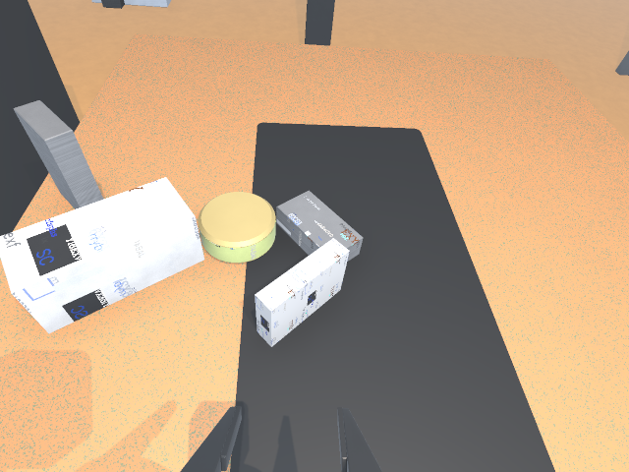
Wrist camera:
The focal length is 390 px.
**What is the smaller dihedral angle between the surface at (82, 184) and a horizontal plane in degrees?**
90

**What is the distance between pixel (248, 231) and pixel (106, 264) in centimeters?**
13.7

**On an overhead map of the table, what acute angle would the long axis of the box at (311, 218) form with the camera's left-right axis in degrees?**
50

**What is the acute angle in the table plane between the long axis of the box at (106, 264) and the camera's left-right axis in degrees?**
37

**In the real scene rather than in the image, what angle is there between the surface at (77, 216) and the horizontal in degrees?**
0

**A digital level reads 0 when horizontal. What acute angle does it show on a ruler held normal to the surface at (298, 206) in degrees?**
90

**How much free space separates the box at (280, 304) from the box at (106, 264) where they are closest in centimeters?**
10.7

